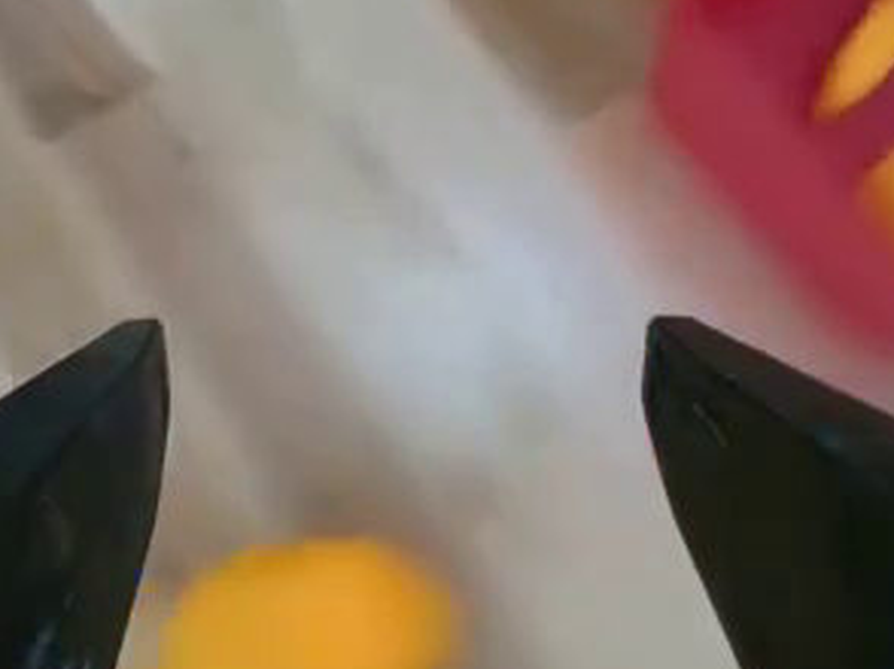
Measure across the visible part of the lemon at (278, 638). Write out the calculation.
True size ≈ 6.9 cm
Opposite edges: (162, 638), (454, 638)
Size in pixels = 454 - 162 = 292 px
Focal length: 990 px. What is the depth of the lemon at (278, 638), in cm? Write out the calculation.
Depth = focal length · true size / size in pixels = 990 · 6.9 / 292 = 23.4 cm
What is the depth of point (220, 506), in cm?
27.3
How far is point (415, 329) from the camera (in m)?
0.285
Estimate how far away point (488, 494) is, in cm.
27.2
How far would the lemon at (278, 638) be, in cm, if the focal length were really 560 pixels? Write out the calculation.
Depth = focal length · true size / size in pixels = 560 · 6.9 / 292 = 13.2 cm
